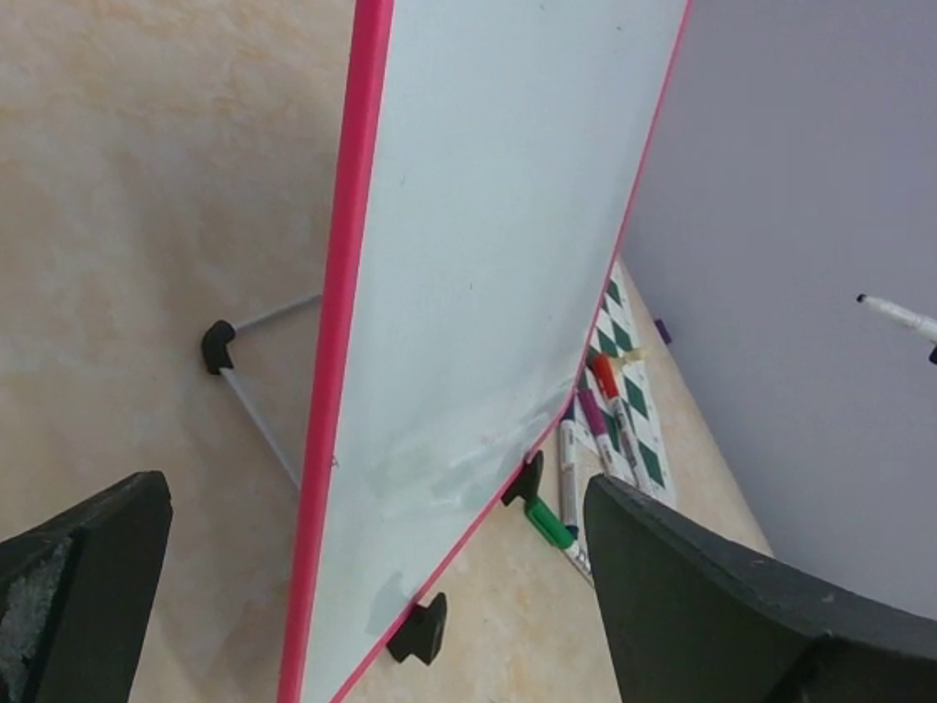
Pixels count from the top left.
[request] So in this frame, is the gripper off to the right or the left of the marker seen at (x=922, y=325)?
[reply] left
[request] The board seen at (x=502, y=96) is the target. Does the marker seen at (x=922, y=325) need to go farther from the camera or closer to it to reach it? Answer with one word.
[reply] closer
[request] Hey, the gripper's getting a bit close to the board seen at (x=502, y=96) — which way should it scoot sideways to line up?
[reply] right
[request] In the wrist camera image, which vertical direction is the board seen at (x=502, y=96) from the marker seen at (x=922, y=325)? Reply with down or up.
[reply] up
